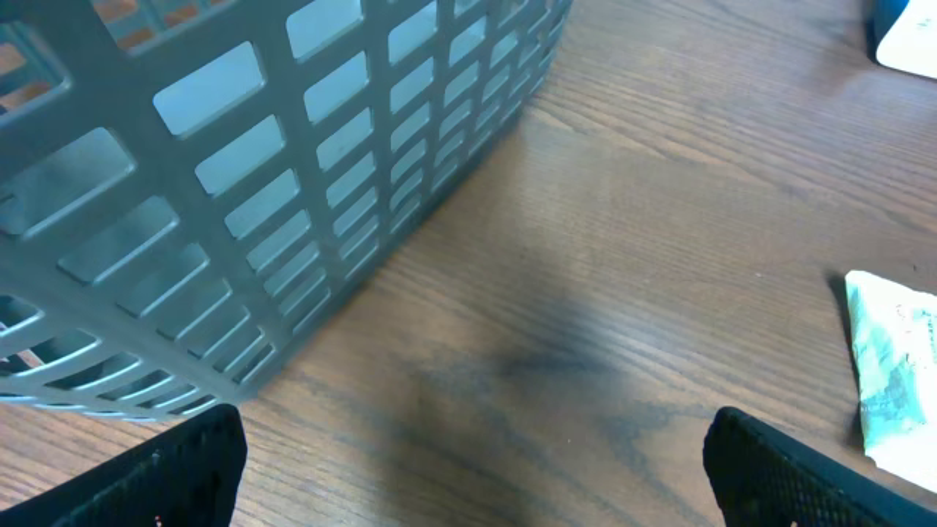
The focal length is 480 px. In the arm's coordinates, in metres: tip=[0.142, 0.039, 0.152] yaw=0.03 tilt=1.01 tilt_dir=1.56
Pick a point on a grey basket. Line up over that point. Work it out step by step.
Grey basket: at (164, 151)
Where the gripper would land: (446, 503)
Error right in the picture ≈ -0.069 m
Error up in the picture ≈ 0.055 m
Picture right, in the arm's axes = (cos(yaw), sin(yaw)) = (cos(0.03), sin(0.03)) = (1.000, 0.030)
Picture up, in the arm's axes = (-sin(yaw), cos(yaw)) = (-0.030, 1.000)
Move = error right * picture right + error up * picture up = -0.069 * (1.000, 0.030) + 0.055 * (-0.030, 1.000) = (-0.071, 0.053) m
New position = tip + move = (0.142, 0.039) + (-0.071, 0.053) = (0.071, 0.092) m
Distance to move = sqrt((-0.071)^2 + 0.053^2) = 0.089 m
Lined up before the move (within 0.02 m)? 0.089 >= 0.02, so no
